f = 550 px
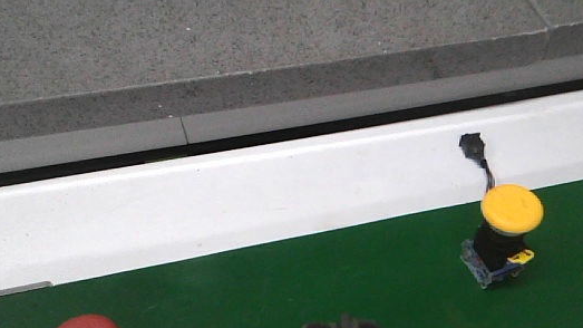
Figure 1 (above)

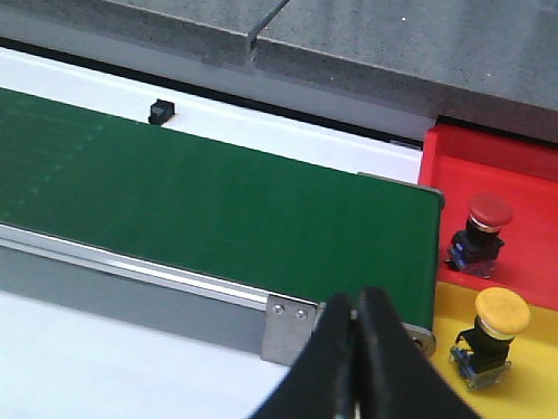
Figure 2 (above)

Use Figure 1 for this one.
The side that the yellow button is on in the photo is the right.
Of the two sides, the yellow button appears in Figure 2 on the right.
